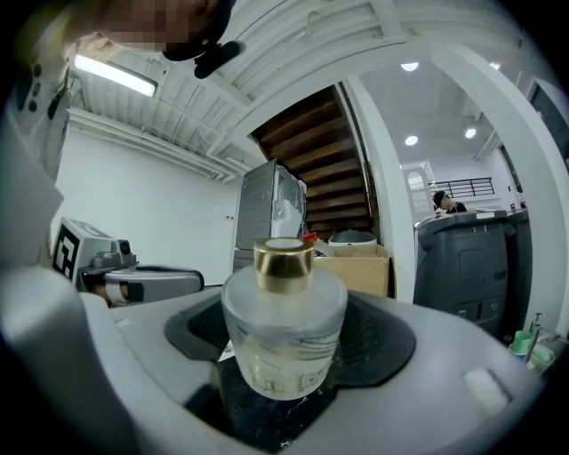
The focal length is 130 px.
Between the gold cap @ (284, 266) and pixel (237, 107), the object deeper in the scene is pixel (237, 107).
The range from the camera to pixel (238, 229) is 1.28 m.
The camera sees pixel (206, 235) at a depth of 2.36 m.
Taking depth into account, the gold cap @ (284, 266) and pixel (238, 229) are 1.31 m apart.
